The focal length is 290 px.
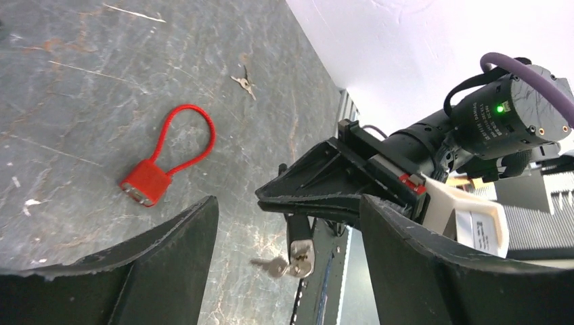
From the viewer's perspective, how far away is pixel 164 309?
8.6 cm

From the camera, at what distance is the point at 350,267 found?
0.583 m

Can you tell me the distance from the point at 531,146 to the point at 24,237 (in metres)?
0.358

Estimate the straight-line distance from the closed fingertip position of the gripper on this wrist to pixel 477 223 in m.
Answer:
0.125

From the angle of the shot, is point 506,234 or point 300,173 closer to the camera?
point 506,234

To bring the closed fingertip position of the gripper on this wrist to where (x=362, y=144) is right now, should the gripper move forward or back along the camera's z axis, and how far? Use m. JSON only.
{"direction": "forward", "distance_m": 0.096}

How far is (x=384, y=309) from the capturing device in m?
0.109

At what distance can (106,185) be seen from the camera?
0.829 feet

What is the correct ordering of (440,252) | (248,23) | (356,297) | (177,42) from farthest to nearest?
(356,297), (248,23), (177,42), (440,252)

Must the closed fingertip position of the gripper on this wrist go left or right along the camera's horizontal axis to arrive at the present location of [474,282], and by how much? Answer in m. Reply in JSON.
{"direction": "right", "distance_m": 0.037}

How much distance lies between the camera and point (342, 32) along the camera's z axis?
2.232 ft

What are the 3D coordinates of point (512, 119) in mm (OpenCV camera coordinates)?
(148, -29, 194)

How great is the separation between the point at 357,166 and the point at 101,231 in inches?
8.57

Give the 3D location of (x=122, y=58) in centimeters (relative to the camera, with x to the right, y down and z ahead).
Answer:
(-16.9, -10.5, 29.1)

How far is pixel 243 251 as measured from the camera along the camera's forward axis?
1.194ft

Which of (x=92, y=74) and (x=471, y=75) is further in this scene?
(x=471, y=75)

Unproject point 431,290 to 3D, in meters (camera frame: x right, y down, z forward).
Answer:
(0.035, 0.032, 0.072)

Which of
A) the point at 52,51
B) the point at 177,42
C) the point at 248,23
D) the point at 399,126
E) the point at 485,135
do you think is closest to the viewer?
the point at 485,135

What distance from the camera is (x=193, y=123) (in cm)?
34.6

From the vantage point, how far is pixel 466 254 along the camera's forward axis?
7.4cm

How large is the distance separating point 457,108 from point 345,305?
421mm

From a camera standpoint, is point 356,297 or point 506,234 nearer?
point 506,234

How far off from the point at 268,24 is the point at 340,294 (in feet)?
1.676

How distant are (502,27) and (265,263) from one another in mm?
662

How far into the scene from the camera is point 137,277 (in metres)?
0.071

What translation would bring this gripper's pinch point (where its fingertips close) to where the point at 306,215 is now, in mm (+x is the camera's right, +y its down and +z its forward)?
(15, 26, 99)

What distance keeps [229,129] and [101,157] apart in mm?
168
